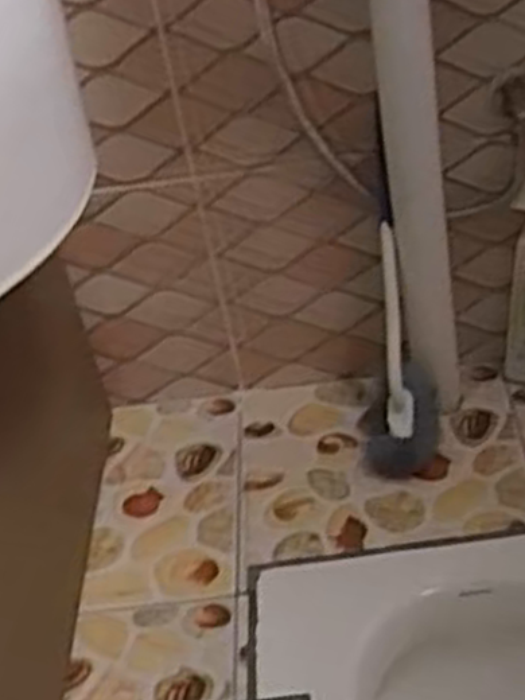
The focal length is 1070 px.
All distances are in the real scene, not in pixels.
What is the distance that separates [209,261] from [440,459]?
0.320 meters

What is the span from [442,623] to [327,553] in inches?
5.01

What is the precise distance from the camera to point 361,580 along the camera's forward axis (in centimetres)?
99.6

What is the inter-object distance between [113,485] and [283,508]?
0.192 m

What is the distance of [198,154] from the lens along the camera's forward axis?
1062 millimetres

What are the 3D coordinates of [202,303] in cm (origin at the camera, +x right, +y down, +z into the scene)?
(-6.3, -4.9, 116.2)

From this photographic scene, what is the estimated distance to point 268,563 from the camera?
101.9 cm

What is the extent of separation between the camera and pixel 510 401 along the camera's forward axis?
1151mm

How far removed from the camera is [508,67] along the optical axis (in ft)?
3.263

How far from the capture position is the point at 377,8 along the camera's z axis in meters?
0.947

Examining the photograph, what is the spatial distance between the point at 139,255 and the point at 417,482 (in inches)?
14.63

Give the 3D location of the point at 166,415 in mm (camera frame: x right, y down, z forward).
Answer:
(-109, 75, 1228)

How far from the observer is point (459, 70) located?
1.001 m

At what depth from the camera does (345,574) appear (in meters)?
1.000

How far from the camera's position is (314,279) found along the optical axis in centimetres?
115.4

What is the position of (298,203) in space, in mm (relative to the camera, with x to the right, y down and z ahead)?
(38, -149, 1100)

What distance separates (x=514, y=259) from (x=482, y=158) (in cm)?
11.7
